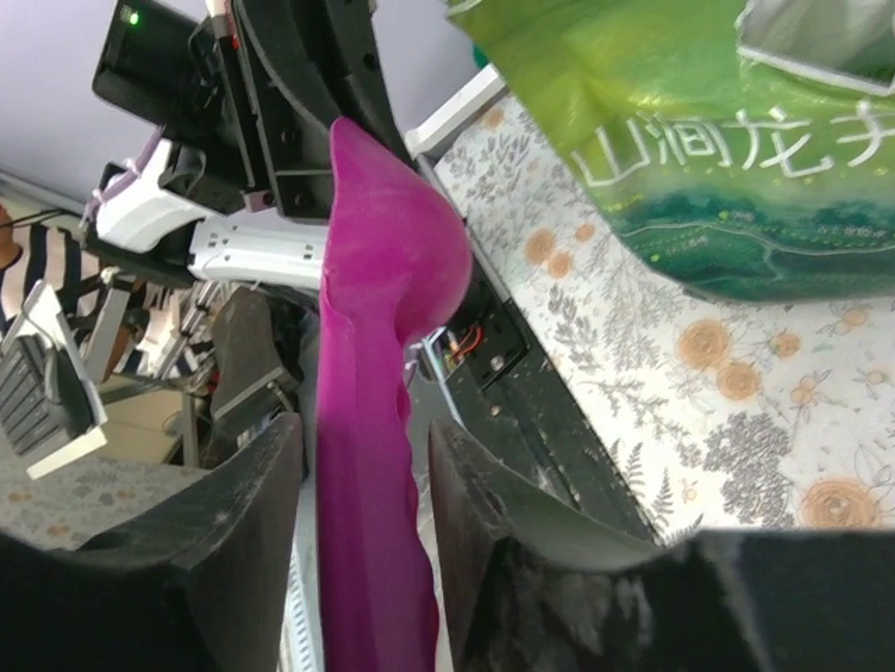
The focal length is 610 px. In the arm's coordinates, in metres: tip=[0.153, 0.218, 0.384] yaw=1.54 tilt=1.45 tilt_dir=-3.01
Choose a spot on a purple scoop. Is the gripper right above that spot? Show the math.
Purple scoop: at (399, 248)
Where the gripper would land: (366, 417)
Offset right in the picture ≈ 0.003 m
Offset up in the picture ≈ 0.054 m
Picture right, in the arm's axes = (cos(yaw), sin(yaw)) = (cos(1.54), sin(1.54)) = (0.031, 1.000)
Picture up, in the arm's axes = (-sin(yaw), cos(yaw)) = (-1.000, 0.031)
Move = offset right × picture right + offset up × picture up = 0.003 × (0.031, 1.000) + 0.054 × (-1.000, 0.031) = (-0.054, 0.005) m
New position = tip + move = (0.153, 0.218) + (-0.054, 0.005) = (0.099, 0.223) m
Distance to move = √((-0.054)² + 0.005²) = 0.054 m
Lined up (within 0.02 m)? 0.054 ≥ 0.02, so no
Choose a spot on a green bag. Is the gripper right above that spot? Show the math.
Green bag: at (744, 119)
Where the gripper would land: (366, 417)
Offset right in the picture ≈ 0.061 m
Offset up in the picture ≈ 0.170 m
Picture right, in the arm's axes = (cos(yaw), sin(yaw)) = (cos(1.54), sin(1.54)) = (0.031, 1.000)
Picture up, in the arm's axes = (-sin(yaw), cos(yaw)) = (-1.000, 0.031)
Move = offset right × picture right + offset up × picture up = 0.061 × (0.031, 1.000) + 0.170 × (-1.000, 0.031) = (-0.168, 0.066) m
New position = tip + move = (0.153, 0.218) + (-0.168, 0.066) = (-0.015, 0.284) m
Distance to move = √((-0.168)² + 0.066²) = 0.180 m
Lined up (within 0.02 m)? 0.180 ≥ 0.02, so no
